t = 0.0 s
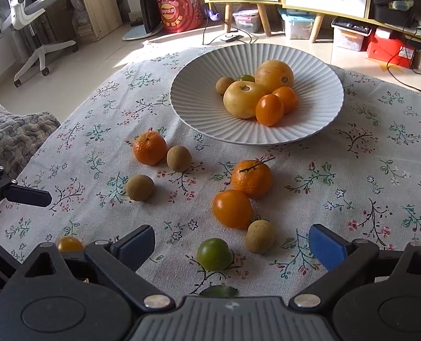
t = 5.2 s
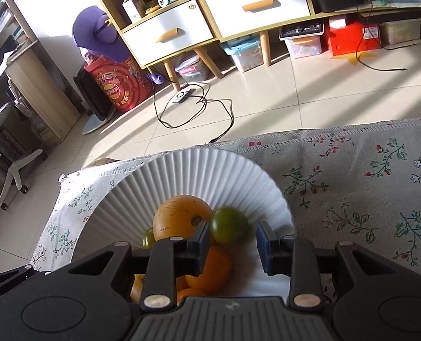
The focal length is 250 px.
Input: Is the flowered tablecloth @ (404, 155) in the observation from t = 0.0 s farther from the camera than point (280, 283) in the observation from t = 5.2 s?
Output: yes
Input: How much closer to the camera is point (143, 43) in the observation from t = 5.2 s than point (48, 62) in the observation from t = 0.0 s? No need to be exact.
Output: 51 centimetres
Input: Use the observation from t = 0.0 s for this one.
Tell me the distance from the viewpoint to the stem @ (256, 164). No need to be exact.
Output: roughly 22 centimetres
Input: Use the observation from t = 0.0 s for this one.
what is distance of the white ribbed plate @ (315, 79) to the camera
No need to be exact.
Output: roughly 29 centimetres
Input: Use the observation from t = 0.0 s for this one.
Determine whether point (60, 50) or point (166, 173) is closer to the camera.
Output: point (166, 173)
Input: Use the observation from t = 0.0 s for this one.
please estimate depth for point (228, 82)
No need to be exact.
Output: roughly 30 centimetres
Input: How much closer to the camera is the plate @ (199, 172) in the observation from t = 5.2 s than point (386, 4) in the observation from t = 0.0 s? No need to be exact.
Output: 45 centimetres
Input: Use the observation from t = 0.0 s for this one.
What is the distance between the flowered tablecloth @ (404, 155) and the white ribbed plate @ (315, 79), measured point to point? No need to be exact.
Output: roughly 15 centimetres
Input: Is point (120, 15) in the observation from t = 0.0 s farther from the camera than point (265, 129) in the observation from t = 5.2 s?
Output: yes
